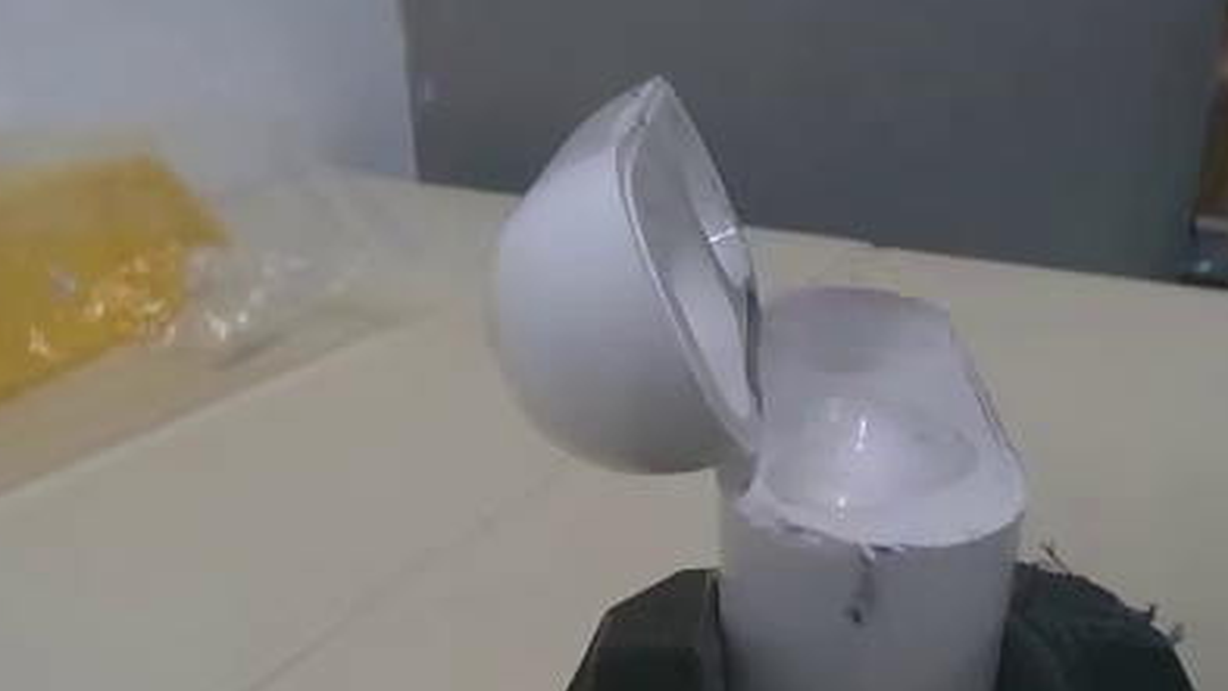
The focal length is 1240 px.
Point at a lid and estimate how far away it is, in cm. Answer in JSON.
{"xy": [620, 307], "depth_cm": 7.4}
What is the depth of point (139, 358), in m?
0.487
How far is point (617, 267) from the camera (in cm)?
7.3
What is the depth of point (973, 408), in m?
0.086
